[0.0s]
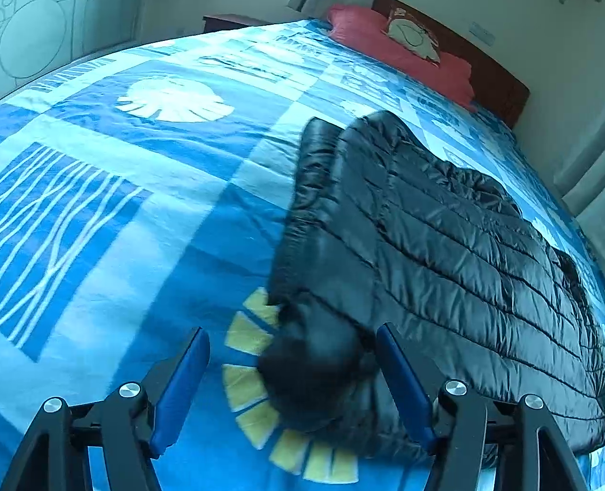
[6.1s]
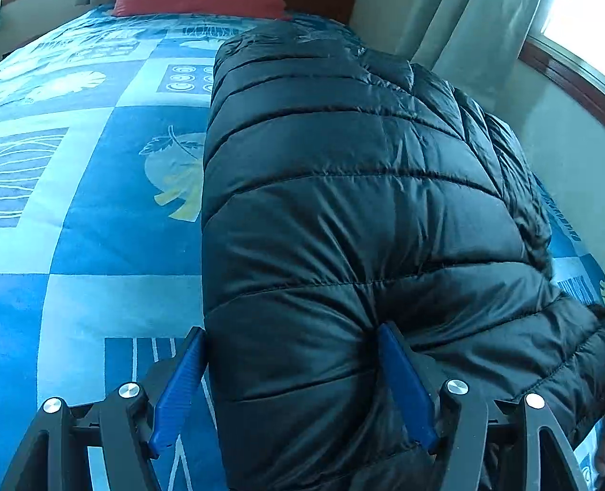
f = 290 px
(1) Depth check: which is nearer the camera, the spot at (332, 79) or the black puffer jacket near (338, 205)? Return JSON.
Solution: {"estimate": "black puffer jacket near (338, 205)"}
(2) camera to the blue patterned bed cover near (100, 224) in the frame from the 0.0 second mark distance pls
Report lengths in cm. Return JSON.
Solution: {"estimate_cm": 15.3}
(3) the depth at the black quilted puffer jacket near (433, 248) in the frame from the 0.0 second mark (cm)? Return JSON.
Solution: {"estimate_cm": 18.2}
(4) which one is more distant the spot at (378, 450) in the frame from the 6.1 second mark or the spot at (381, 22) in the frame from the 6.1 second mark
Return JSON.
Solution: {"estimate": "spot at (381, 22) in the frame from the 6.1 second mark"}
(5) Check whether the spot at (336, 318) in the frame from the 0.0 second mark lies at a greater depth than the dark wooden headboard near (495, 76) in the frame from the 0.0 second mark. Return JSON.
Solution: {"estimate": false}
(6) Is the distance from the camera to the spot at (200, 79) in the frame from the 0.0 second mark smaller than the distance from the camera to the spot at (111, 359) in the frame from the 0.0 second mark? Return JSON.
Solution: {"estimate": false}
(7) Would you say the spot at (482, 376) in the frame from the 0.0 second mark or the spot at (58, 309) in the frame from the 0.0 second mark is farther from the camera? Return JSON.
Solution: {"estimate": "spot at (482, 376) in the frame from the 0.0 second mark"}
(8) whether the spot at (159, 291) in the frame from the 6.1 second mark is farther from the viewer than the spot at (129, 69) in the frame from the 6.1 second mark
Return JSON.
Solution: {"estimate": false}
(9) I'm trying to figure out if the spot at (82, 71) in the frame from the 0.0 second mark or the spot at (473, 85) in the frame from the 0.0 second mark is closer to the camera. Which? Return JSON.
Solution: {"estimate": "spot at (82, 71) in the frame from the 0.0 second mark"}
